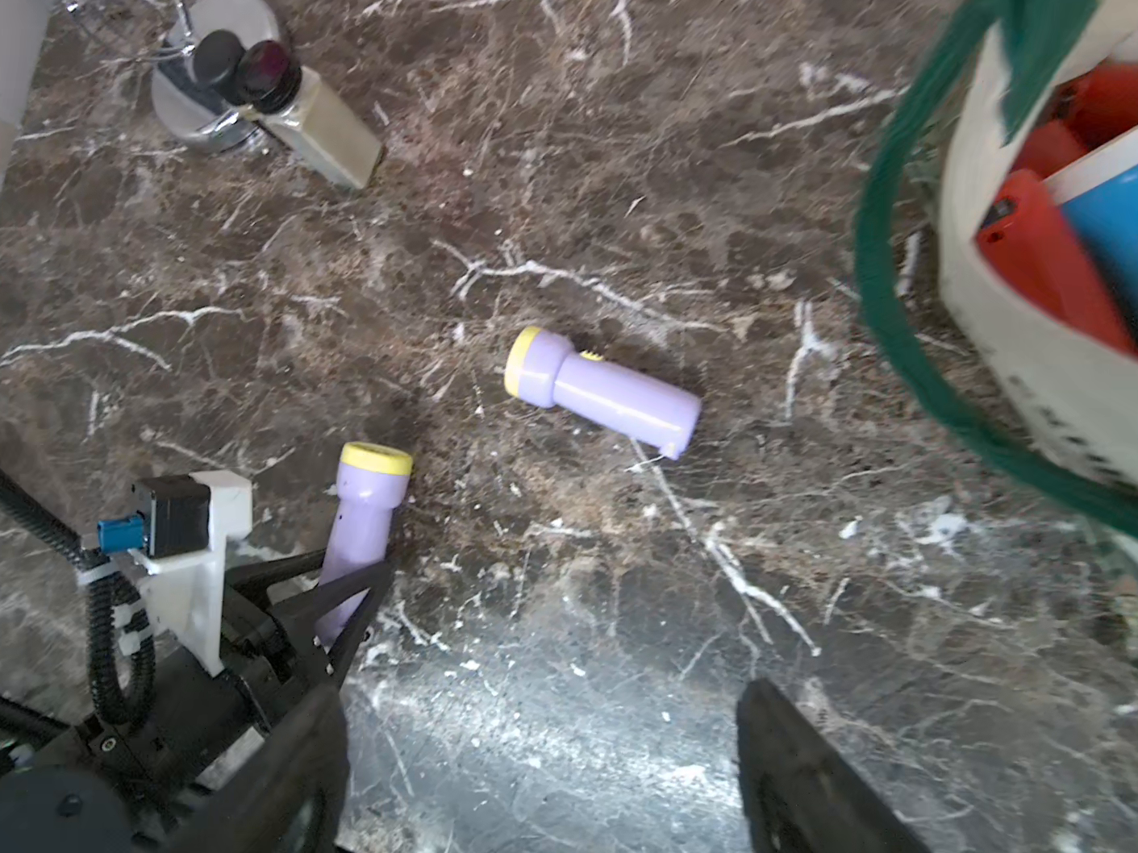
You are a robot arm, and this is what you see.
**The lilac flashlight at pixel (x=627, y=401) remains still. In the picture, must the bag at pixel (x=1068, y=14) travel down or up to get to it?
A) up
B) down**
B

**in this photo, which way does the bag at pixel (x=1068, y=14) have to slide to end up at the lilac flashlight: right or left?
A) left
B) right**
A

**Along the camera's depth axis, is the bag at pixel (x=1068, y=14) closer or farther than the lilac flashlight?
A) closer
B) farther**
A

